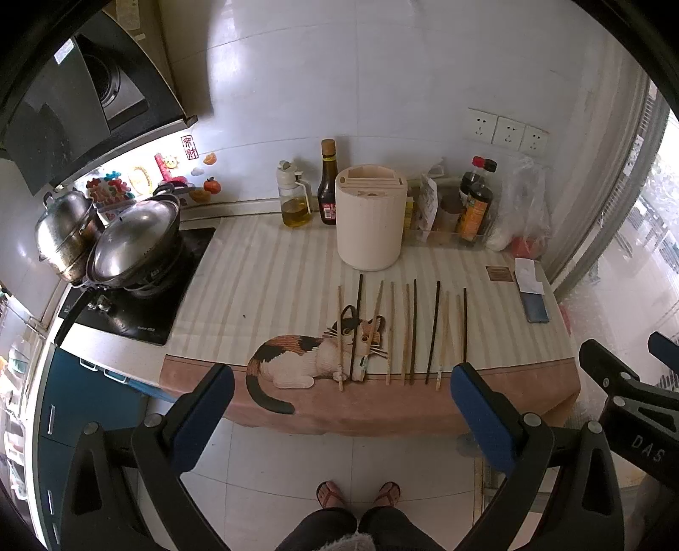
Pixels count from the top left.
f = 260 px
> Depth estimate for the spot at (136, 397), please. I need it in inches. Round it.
approx. 40 in
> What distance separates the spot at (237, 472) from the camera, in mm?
approx. 947 mm
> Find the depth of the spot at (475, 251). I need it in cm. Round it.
approx. 64 cm
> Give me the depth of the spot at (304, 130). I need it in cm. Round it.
approx. 58 cm
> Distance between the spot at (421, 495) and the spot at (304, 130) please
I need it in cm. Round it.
approx. 145 cm
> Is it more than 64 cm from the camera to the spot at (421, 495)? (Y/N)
Y
